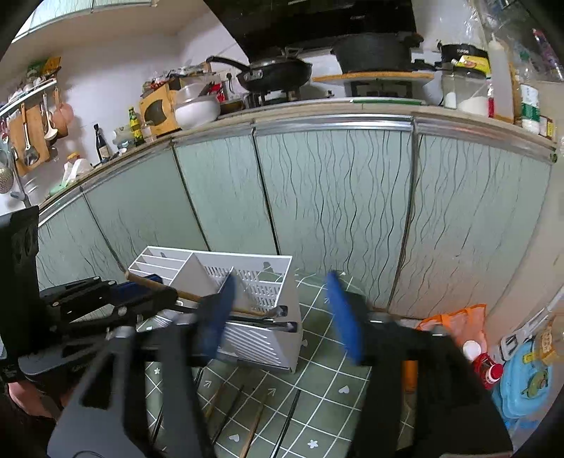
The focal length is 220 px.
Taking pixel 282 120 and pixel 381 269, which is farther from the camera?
pixel 381 269

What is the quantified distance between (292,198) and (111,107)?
127.7 centimetres

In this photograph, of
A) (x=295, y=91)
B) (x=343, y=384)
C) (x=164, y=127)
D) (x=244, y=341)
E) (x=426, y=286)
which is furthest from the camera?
(x=164, y=127)

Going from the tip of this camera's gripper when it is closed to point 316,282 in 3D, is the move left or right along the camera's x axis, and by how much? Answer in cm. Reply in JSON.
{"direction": "right", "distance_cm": 7.4}

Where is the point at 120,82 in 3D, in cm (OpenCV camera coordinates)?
(-102.4, -91.7, 86.8)

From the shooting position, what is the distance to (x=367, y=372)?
254mm

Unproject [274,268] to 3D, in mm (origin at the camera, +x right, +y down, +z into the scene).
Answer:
(-6, 51, 254)

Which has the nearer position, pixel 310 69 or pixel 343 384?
pixel 343 384

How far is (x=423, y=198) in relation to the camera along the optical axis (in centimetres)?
44.0

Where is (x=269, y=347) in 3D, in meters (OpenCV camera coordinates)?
(-0.012, 0.140, 0.219)

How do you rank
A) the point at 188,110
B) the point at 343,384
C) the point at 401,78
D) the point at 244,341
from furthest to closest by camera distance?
1. the point at 188,110
2. the point at 401,78
3. the point at 343,384
4. the point at 244,341

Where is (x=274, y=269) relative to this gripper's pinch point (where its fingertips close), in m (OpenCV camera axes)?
(-0.008, 0.016, 0.126)

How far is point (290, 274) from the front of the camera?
9.16 inches

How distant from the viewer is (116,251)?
2.209ft

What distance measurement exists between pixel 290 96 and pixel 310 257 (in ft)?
2.191

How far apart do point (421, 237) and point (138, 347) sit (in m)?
0.612

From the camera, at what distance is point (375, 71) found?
50.8 centimetres

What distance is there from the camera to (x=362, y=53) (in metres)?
0.492

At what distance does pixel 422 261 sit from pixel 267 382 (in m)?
0.517

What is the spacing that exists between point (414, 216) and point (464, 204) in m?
0.144

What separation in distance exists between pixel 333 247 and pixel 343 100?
449 mm

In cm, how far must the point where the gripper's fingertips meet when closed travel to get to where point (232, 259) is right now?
14.8

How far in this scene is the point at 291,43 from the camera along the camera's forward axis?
798mm

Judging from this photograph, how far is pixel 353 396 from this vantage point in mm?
227

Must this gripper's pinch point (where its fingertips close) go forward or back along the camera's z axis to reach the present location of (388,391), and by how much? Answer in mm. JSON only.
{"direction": "back", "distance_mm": 83}

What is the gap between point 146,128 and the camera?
101.9 centimetres

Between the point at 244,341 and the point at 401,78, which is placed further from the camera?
the point at 401,78
